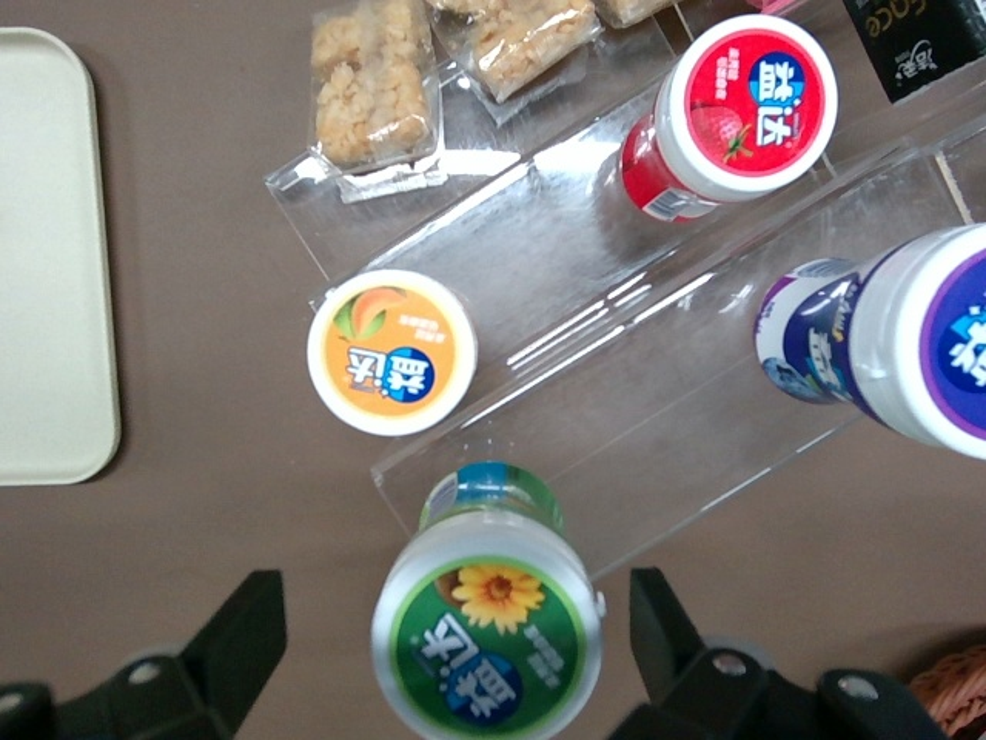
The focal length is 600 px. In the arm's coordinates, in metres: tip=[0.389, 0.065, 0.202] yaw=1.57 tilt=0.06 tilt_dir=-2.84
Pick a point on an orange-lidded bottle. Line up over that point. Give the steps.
Orange-lidded bottle: at (392, 350)
Going straight down, the gripper lands at: (462, 574)
Gap right in the picture ≈ -0.025 m
Gap up in the picture ≈ 0.057 m
Picture right, in the arm's axes = (cos(yaw), sin(yaw)) = (cos(1.57), sin(1.57)) = (0.001, 1.000)
Picture up, in the arm's axes = (-sin(yaw), cos(yaw)) = (-1.000, 0.001)
Move = gap right × picture right + gap up × picture up = -0.025 × (0.001, 1.000) + 0.057 × (-1.000, 0.001) = (-0.057, -0.025) m
New position = tip + move = (0.389, 0.065) + (-0.057, -0.025) = (0.332, 0.040) m
Length of the move = √((-0.057)² + (-0.025)²) = 0.062 m
Lined up to begin with (within 0.02 m)? 0.062 ≥ 0.02, so no
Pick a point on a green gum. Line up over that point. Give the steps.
Green gum: at (486, 642)
Going straight down, the gripper lands at: (462, 574)
Gap right in the picture ≈ 0.007 m
Gap up in the picture ≈ -0.008 m
Picture right, in the arm's axes = (cos(yaw), sin(yaw)) = (cos(1.57), sin(1.57)) = (0.001, 1.000)
Picture up, in the arm's axes = (-sin(yaw), cos(yaw)) = (-1.000, 0.001)
Move = gap right × picture right + gap up × picture up = 0.007 × (0.001, 1.000) + (-0.008) × (-1.000, 0.001) = (0.008, 0.007) m
New position = tip + move = (0.389, 0.065) + (0.008, 0.007) = (0.397, 0.072) m
Length of the move = √(0.008² + 0.007²) = 0.011 m
Lined up to begin with (within 0.02 m)? 0.011 < 0.02, so yes
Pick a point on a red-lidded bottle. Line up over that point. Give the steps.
Red-lidded bottle: at (740, 110)
Going straight down, the gripper lands at: (462, 574)
Gap right in the picture ≈ 0.088 m
Gap up in the picture ≈ 0.132 m
Picture right, in the arm's axes = (cos(yaw), sin(yaw)) = (cos(1.57), sin(1.57)) = (0.001, 1.000)
Picture up, in the arm's axes = (-sin(yaw), cos(yaw)) = (-1.000, 0.001)
Move = gap right × picture right + gap up × picture up = 0.088 × (0.001, 1.000) + 0.132 × (-1.000, 0.001) = (-0.132, 0.088) m
New position = tip + move = (0.389, 0.065) + (-0.132, 0.088) = (0.257, 0.153) m
Length of the move = √((-0.132)² + 0.088²) = 0.159 m
Lined up to begin with (within 0.02 m)? 0.159 ≥ 0.02, so no
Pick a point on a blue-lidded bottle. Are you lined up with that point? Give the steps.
Blue-lidded bottle: at (925, 338)
Going straight down, the gripper lands at: (462, 574)
Gap right in the picture ≈ 0.106 m
Gap up in the picture ≈ 0.060 m
Picture right, in the arm's axes = (cos(yaw), sin(yaw)) = (cos(1.57), sin(1.57)) = (0.001, 1.000)
Picture up, in the arm's axes = (-sin(yaw), cos(yaw)) = (-1.000, 0.001)
Move = gap right × picture right + gap up × picture up = 0.106 × (0.001, 1.000) + 0.060 × (-1.000, 0.001) = (-0.060, 0.106) m
New position = tip + move = (0.389, 0.065) + (-0.060, 0.106) = (0.329, 0.171) m
Length of the move = √((-0.060)² + 0.106²) = 0.122 m
Lined up (within 0.02 m)? 0.122 ≥ 0.02, so no
